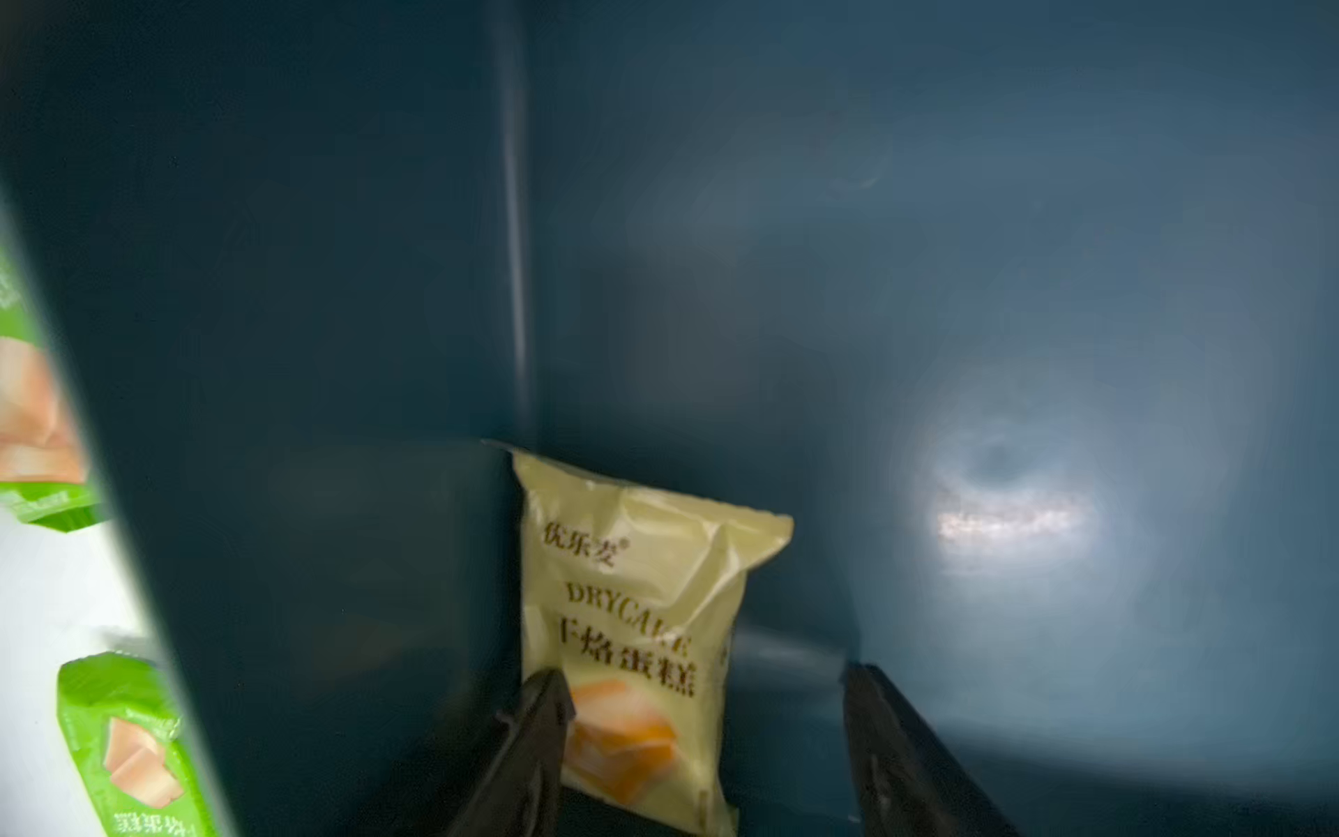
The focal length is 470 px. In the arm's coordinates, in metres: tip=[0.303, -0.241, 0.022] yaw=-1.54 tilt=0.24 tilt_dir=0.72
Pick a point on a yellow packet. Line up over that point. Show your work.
Yellow packet: at (639, 559)
Spot straight below the gripper: (686, 684)
Offset right in the picture ≈ -0.006 m
Offset up in the picture ≈ 0.032 m
Picture right, in the arm's axes = (cos(yaw), sin(yaw)) = (cos(-1.54), sin(-1.54)) = (0.031, -1.000)
Picture up, in the arm's axes = (-sin(yaw), cos(yaw)) = (1.000, 0.031)
Move = offset right × picture right + offset up × picture up = -0.006 × (0.031, -1.000) + 0.032 × (1.000, 0.031) = (0.032, 0.007) m
Goal = tip + move = (0.303, -0.241) + (0.032, 0.007) = (0.335, -0.234) m
Distance to move = √(0.032² + 0.007²) = 0.033 m
Lined up to begin with (within 0.02 m)? 0.033 ≥ 0.02, so no
